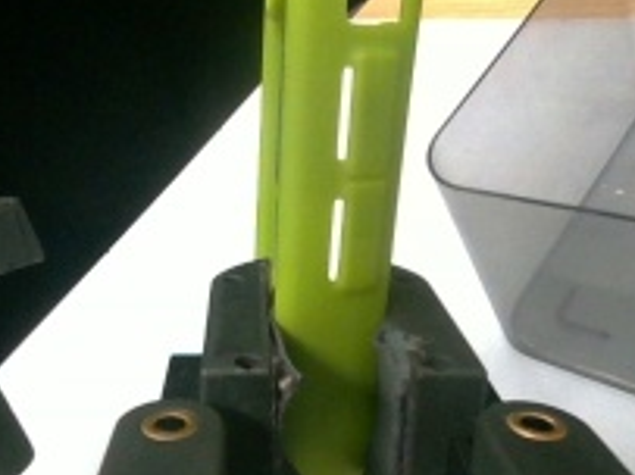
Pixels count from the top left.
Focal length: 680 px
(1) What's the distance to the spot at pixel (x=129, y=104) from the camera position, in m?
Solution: 1.082 m
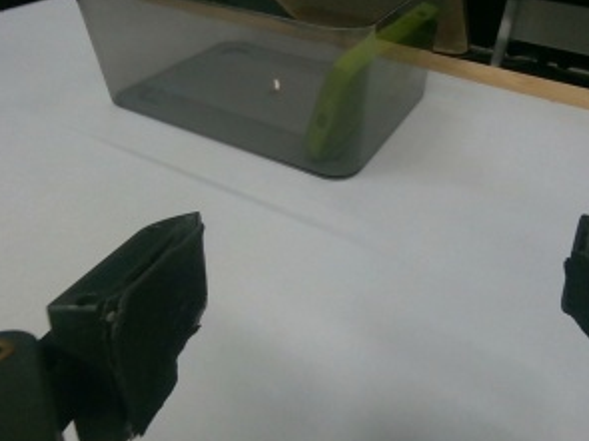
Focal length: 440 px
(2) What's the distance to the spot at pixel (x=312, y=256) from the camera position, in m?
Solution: 0.236 m
